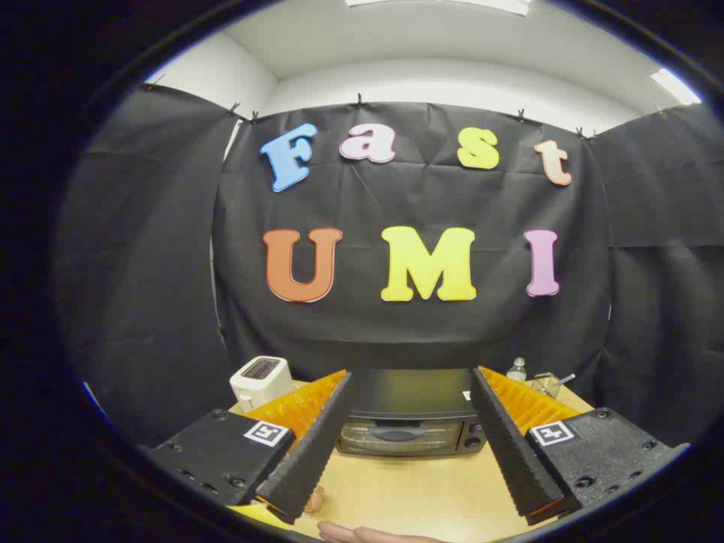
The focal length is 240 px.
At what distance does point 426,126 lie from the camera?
83.3 centimetres

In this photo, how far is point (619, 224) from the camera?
0.580 metres

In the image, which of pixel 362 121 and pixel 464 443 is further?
pixel 362 121

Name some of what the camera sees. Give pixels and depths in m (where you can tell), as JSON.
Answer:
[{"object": "white toaster", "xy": [262, 379], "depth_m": 0.565}, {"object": "wooden table", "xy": [416, 490]}, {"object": "wire basket", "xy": [546, 385]}, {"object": "small bottle", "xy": [517, 369], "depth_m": 0.527}, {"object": "black toaster oven", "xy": [409, 422], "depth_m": 0.359}]

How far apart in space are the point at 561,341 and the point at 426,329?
1.973ft

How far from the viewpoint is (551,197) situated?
736 mm

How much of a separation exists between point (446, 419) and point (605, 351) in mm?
1015

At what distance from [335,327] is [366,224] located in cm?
44.0

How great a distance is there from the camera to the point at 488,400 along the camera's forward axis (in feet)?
0.299

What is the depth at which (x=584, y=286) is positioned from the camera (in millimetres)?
693

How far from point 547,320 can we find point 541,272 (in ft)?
0.757

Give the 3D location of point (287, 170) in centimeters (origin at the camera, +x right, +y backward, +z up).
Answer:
(-33.9, -91.7, 48.0)

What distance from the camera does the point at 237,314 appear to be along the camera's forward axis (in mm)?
923

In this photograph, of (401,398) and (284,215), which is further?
(284,215)

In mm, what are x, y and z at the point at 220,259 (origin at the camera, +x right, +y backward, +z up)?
(-623, -917, 58)

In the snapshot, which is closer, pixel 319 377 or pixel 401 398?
pixel 401 398

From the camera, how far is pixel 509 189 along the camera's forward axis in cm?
77.6

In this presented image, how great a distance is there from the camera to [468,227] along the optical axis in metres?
0.807
